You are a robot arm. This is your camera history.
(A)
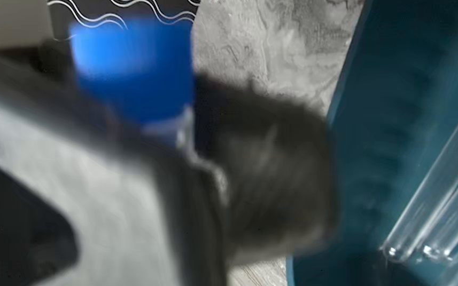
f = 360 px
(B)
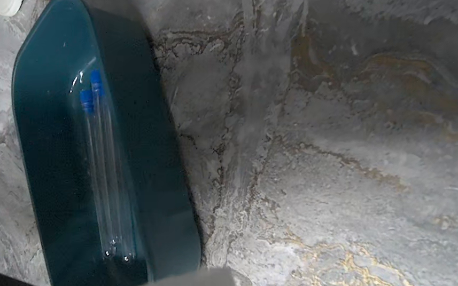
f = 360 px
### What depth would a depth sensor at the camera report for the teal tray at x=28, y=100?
The camera is 339 millimetres from the teal tray at x=28, y=100.

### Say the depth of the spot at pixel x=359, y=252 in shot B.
That's 208 millimetres.

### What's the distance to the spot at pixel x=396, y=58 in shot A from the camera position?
Looks like 226 millimetres.

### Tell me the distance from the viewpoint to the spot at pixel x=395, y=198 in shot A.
241 millimetres, roughly.

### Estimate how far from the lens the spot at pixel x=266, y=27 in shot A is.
Close to 398 millimetres.

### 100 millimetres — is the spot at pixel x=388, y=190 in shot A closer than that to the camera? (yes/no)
no

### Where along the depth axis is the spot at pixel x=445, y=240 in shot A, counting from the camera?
I'd estimate 216 millimetres.

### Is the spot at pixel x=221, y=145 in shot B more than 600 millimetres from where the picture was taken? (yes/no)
no

